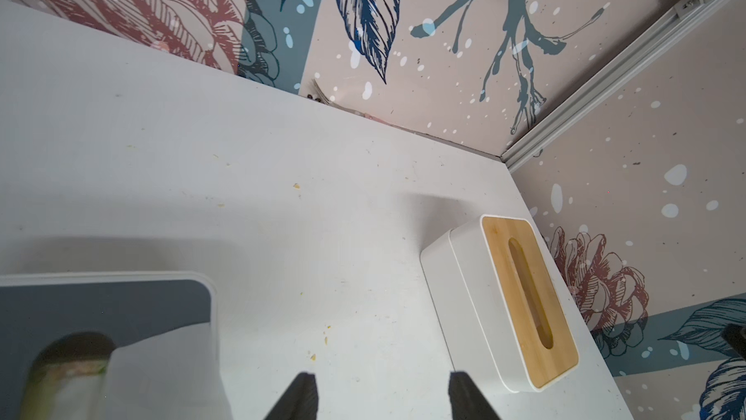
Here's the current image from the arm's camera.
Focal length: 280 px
Query: Along the gripper's axis, how far is the tissue paper at (165, 370) ahead of the jaws in centimetres? Answer in JSON.
Result: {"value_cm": 3.7}
Query: What's the distance from my viewpoint to the grey-topped tissue box at (101, 306) in centimetres? Answer in JSON.
Result: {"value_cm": 15.2}
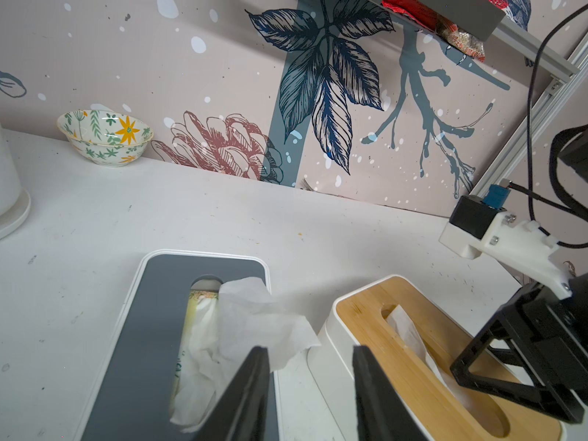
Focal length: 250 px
Query: Along the gripper's axis, how far is the loose white sheet at (263, 320) ahead of the jaws in centimetres? Answer in JSON.
Result: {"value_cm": 7.4}
Query: What's the distance from my viewpoint to the grey-lidded tissue box at (156, 305) in centimetres? Answer in JSON.
Result: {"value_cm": 20.8}
